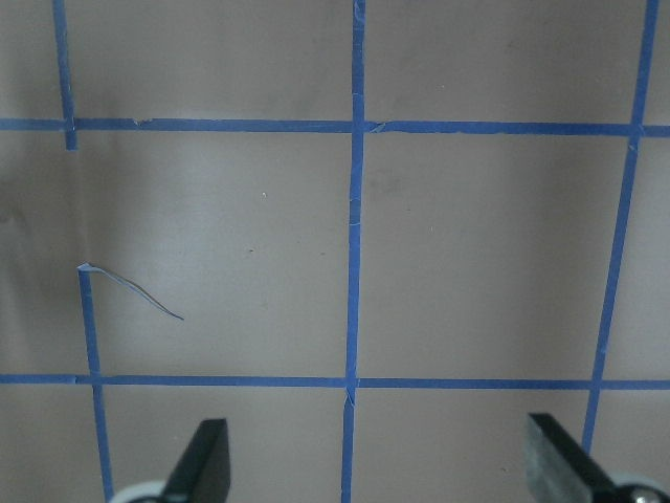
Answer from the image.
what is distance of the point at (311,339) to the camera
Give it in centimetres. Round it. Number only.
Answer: 46
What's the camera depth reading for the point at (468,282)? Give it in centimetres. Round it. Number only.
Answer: 45
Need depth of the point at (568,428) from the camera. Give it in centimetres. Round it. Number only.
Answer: 49
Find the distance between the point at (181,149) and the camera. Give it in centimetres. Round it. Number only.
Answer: 42
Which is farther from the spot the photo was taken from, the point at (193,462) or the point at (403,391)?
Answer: point at (403,391)
